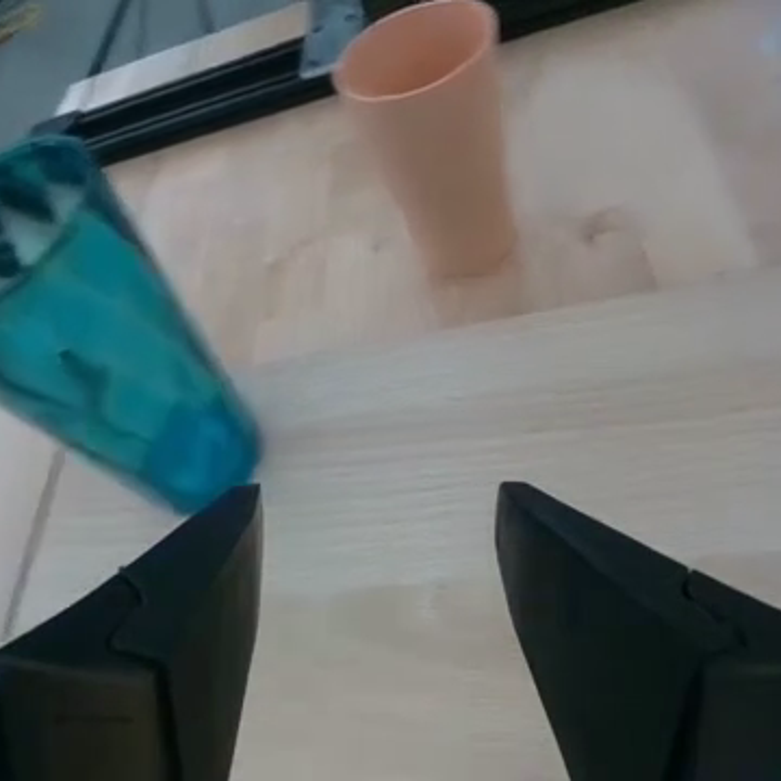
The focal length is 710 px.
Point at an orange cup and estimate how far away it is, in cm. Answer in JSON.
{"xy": [432, 131], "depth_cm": 32.7}
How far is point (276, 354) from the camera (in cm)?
43.2
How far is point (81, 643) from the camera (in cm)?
6.0
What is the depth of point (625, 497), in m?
0.261
